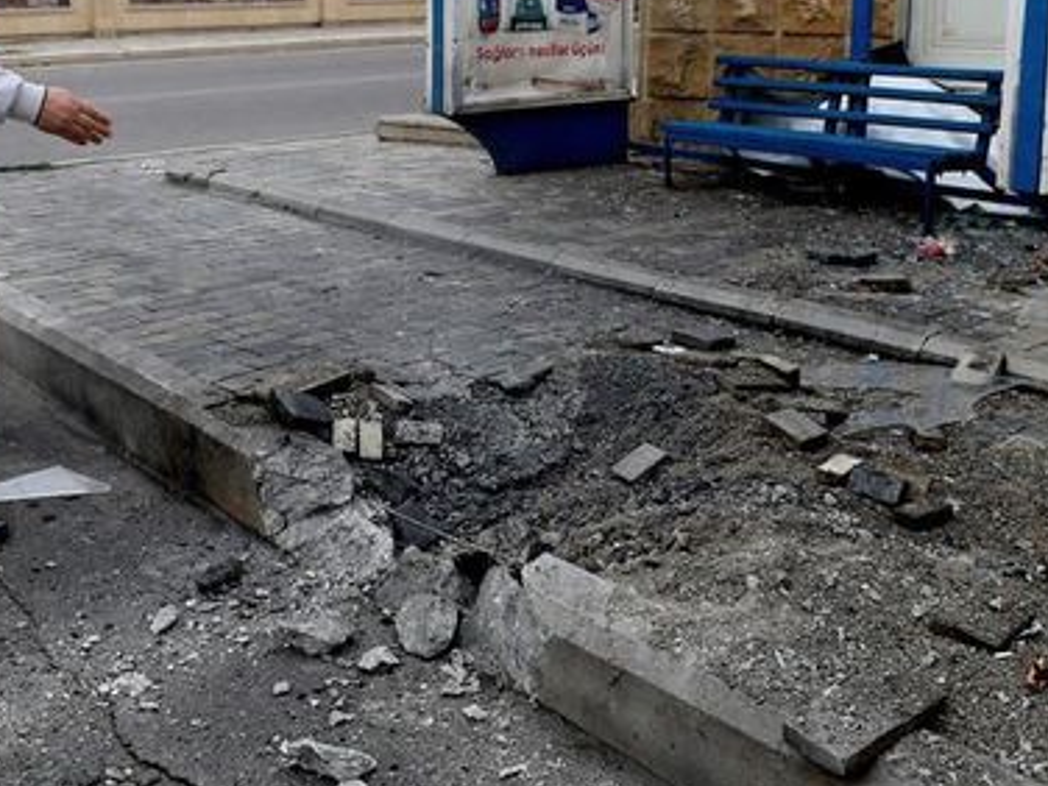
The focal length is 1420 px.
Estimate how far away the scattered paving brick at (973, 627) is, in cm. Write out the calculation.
Endpoints: (925, 622), (1029, 628)
True size: about 22.6 cm
Apparent size = sqrt((1029 - 925)^2 + (628 - 622)^2) = 104 px
Depth = focal length * true size / apparent size = 1420 * 22.6 / 104 = 308.6 cm
